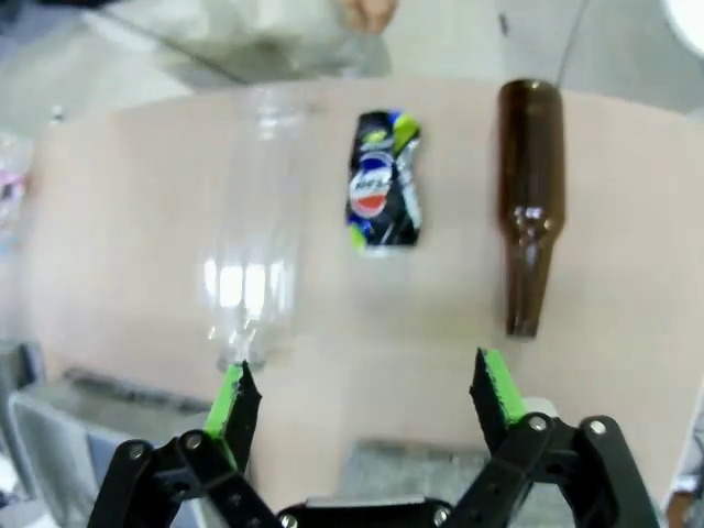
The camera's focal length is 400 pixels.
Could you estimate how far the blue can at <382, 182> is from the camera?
About 28.3 centimeters
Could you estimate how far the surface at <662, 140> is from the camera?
About 27.0 centimeters
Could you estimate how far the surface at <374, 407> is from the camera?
About 33.9 centimeters
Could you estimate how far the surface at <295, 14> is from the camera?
About 38.3 centimeters
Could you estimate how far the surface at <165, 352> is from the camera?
About 38.7 centimeters
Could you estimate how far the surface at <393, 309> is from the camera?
About 33.3 centimeters
